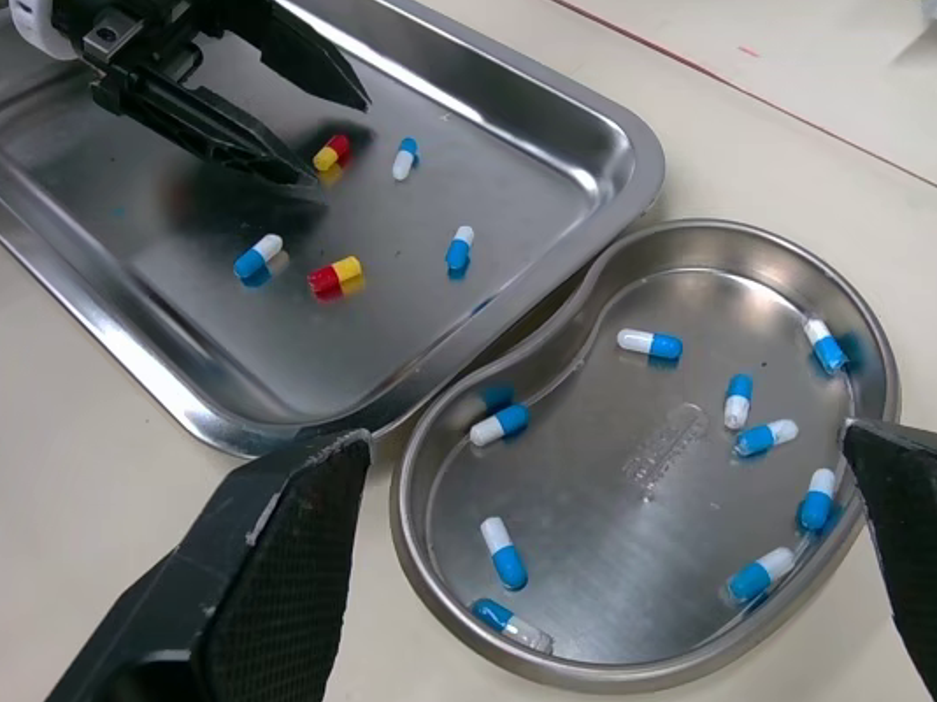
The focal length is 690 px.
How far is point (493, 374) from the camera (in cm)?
21.5
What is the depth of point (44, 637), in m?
0.184
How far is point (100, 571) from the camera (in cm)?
19.4
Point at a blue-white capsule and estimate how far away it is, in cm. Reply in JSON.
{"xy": [513, 418], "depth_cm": 22.0}
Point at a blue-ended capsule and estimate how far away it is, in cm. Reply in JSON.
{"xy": [820, 490], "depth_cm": 20.8}
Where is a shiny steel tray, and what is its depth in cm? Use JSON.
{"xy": [134, 230], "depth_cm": 27.2}
